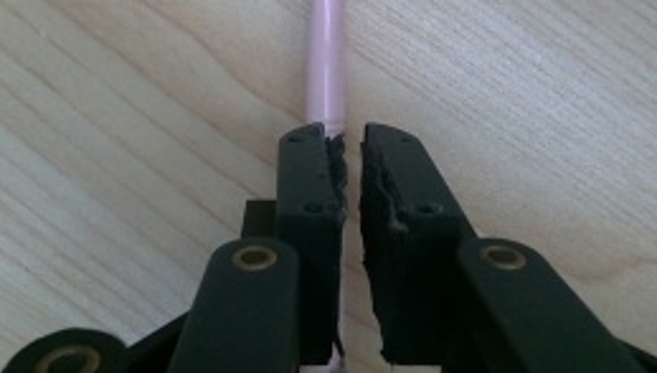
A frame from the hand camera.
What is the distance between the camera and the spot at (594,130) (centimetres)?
Approx. 12.1 cm.

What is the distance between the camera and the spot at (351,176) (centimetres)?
Approx. 10.6 cm.

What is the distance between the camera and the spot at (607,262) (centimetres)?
Approx. 12.5 cm.

